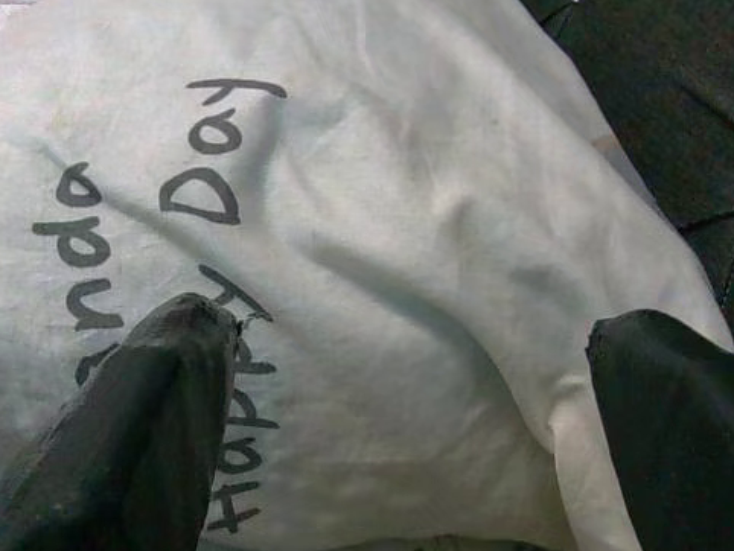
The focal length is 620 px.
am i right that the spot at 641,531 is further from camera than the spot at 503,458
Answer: No.
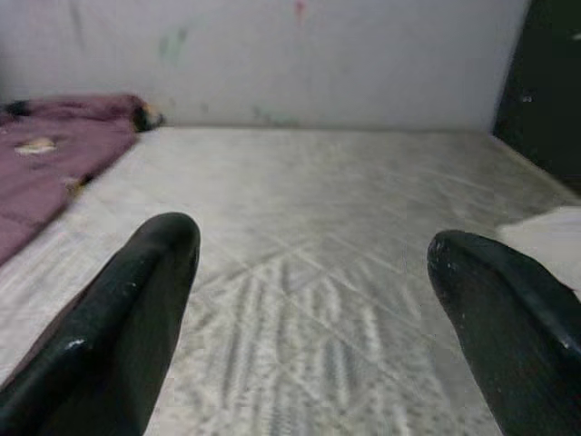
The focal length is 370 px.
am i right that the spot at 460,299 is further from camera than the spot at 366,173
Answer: No.
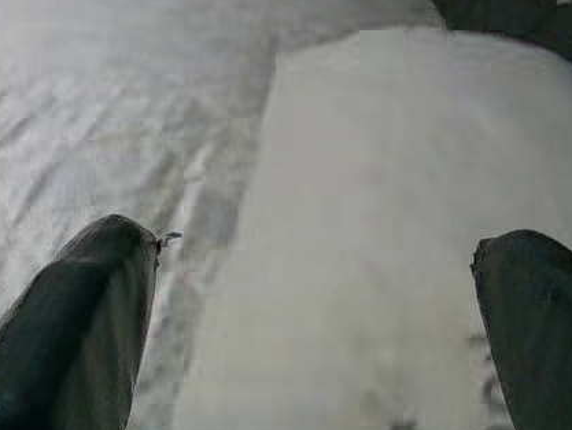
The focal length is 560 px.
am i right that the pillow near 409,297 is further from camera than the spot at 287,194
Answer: No.
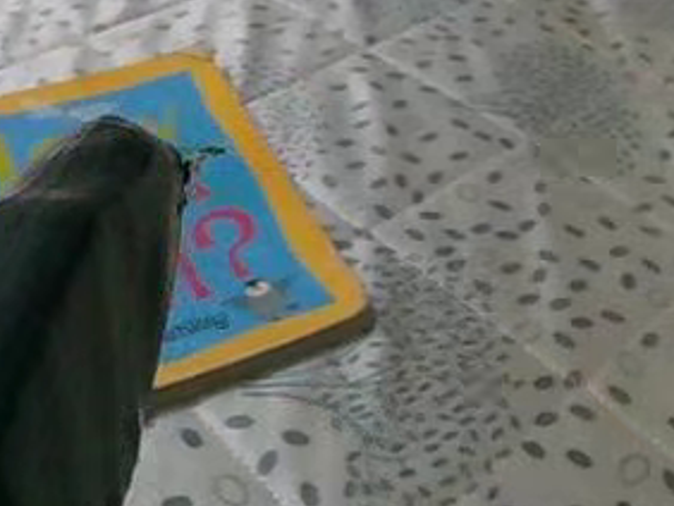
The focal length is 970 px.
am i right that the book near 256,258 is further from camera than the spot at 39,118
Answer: No.
